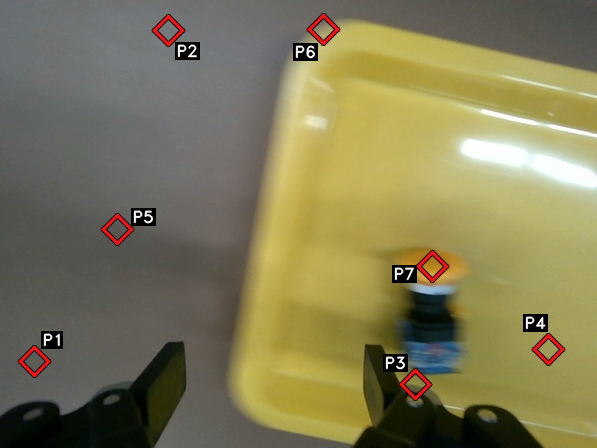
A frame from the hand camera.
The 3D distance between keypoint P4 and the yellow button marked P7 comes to 12.4 centimetres.
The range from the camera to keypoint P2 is 22.3 centimetres.
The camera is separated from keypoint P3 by 27.3 centimetres.
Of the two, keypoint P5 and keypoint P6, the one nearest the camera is keypoint P6.
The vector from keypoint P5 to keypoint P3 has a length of 24.8 centimetres.
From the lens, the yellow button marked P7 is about 22.7 centimetres away.
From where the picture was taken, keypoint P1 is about 28.1 centimetres away.
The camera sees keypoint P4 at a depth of 26.3 centimetres.
